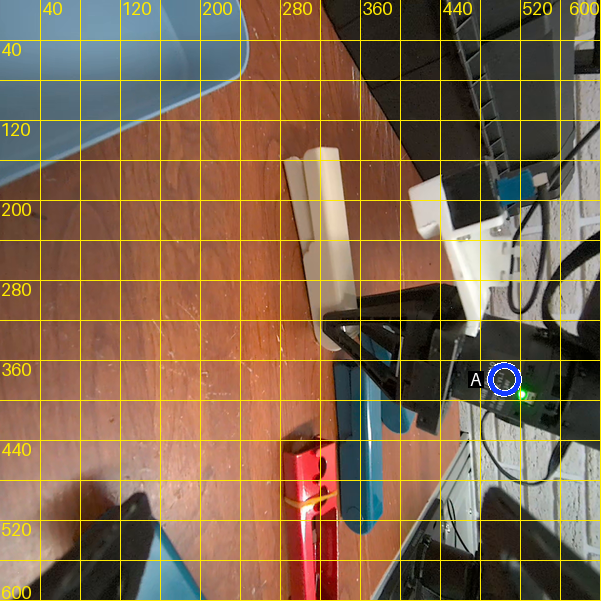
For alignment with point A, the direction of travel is right.
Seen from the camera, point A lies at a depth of 190 mm.
